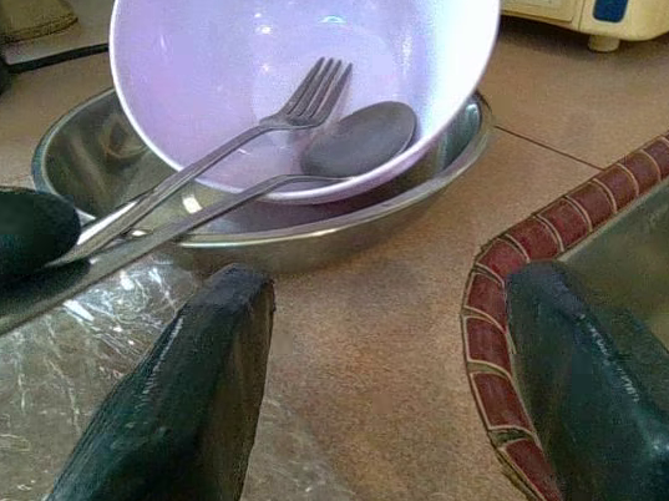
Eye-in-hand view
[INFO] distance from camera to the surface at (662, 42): 32 centimeters.
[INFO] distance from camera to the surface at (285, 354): 15 centimeters.
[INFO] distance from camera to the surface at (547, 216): 19 centimeters.
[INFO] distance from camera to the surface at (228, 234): 14 centimeters.
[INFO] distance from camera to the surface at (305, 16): 22 centimeters.
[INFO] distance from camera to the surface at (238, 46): 22 centimeters.
